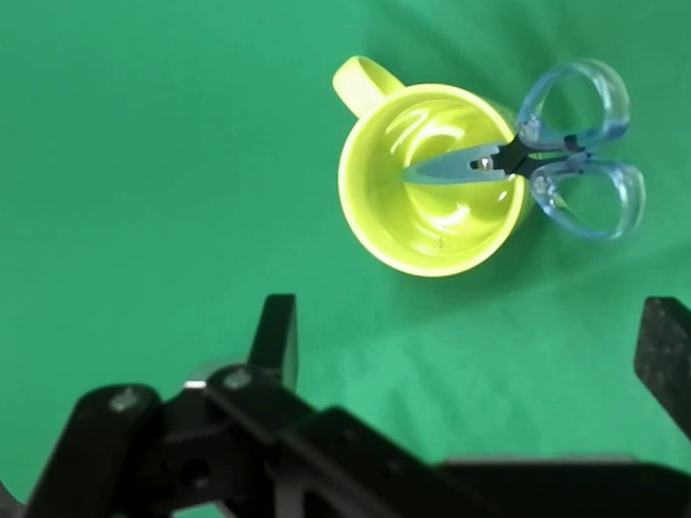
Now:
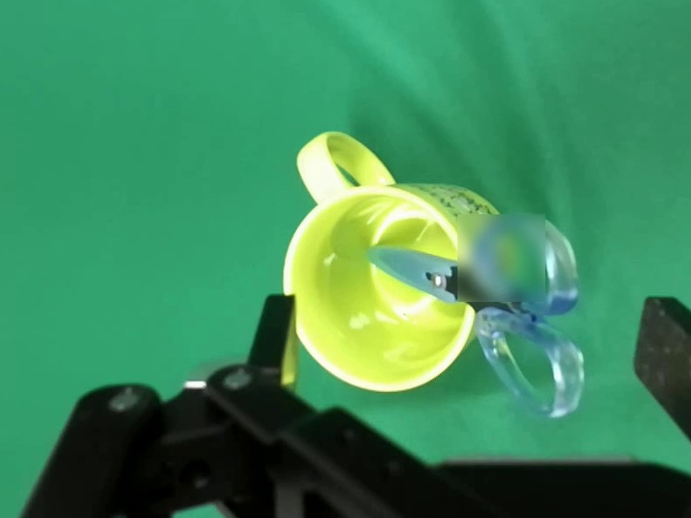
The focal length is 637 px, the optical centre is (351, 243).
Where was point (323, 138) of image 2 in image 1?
[352, 60]
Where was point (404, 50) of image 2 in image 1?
out of view
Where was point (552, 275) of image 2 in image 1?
[607, 105]
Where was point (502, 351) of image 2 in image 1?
[558, 204]
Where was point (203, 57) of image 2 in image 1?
[215, 21]
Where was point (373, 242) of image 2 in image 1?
[406, 164]
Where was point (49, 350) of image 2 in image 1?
[98, 331]
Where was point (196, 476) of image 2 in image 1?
on the gripper
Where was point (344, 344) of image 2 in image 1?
[396, 243]
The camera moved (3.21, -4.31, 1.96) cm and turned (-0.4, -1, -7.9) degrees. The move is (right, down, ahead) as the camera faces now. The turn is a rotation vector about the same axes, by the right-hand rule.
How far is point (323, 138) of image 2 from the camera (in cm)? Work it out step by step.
In image 1: (352, 60)
Lens distortion: small
Without the rotation = (352, 60) rotated by (0.4, 1, 7.9) degrees = (389, 58)
Disparity in y = 58 - 138 = -80 px
Pixels from centre = 58 - 243 = -185 px
Depth = (focal length * move down - pixels from centre * move ahead) / disparity = (637 * (-4.31) - (-185) * 1.96) / (-80) = (-2745.47 - (-362.6)) / (-80) = -2382.87 / (-80) = 29.8 cm
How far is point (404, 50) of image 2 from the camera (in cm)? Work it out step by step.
In image 1: out of view, so can't triangulate
Depth by eye: about 34.3 cm
